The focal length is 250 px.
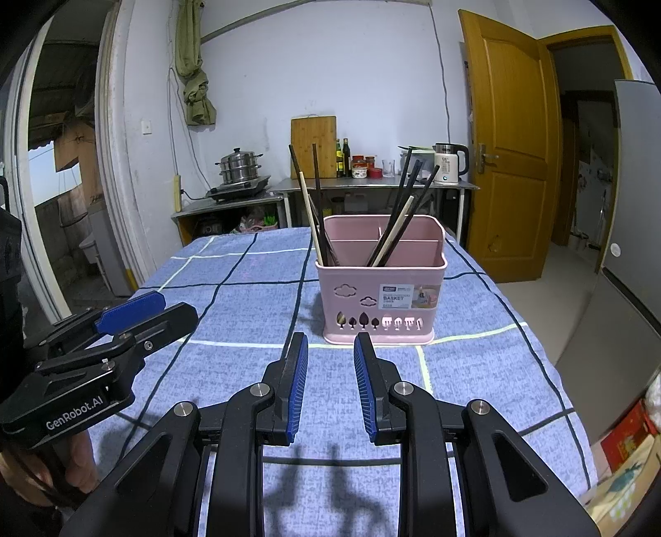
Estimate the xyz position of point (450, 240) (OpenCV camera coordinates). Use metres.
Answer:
(0.294, -0.091, 0.562)

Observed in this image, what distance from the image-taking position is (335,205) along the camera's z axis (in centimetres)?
165.7

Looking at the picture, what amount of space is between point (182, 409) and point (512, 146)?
71.66 inches

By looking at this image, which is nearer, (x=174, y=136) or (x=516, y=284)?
(x=174, y=136)

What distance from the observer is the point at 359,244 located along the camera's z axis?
0.301m

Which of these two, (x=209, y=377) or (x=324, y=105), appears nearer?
(x=209, y=377)

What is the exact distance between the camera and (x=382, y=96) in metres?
1.371

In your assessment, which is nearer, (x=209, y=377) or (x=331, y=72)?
(x=209, y=377)

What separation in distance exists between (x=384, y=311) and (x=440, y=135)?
5.654 feet

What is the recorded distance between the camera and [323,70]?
1.301 meters

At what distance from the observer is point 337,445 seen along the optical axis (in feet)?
0.642

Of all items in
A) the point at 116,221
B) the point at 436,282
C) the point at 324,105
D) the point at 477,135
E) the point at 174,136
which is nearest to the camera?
the point at 436,282

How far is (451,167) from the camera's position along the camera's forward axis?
1164 millimetres

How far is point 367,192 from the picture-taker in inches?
64.24

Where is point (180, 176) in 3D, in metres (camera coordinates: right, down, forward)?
(-0.927, -0.638, 1.306)

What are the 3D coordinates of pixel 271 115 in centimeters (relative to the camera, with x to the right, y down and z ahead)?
(-39.3, -112.9, 147.1)

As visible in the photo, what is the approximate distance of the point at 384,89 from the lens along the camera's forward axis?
134.3cm

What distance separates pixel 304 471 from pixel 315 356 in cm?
14.6

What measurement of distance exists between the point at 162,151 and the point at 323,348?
61.38 inches

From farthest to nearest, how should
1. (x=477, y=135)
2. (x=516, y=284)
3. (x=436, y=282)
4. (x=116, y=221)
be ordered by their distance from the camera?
(x=516, y=284) > (x=477, y=135) > (x=116, y=221) > (x=436, y=282)

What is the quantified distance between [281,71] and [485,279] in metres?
1.796

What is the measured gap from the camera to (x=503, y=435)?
0.167 feet

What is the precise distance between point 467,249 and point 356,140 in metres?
1.036
